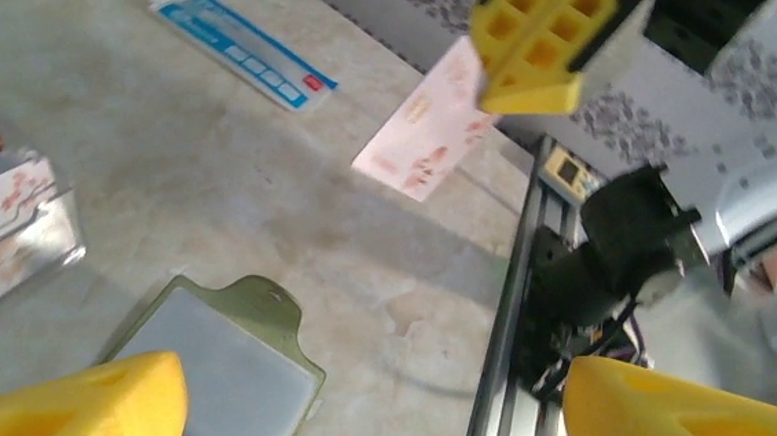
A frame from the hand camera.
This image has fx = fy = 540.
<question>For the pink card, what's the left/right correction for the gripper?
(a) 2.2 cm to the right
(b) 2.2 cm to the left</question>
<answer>(a)</answer>
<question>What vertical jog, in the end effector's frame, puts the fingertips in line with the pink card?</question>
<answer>0.4 cm up.</answer>
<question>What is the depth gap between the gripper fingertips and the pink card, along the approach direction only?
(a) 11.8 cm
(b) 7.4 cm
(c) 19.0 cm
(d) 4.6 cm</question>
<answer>(a)</answer>
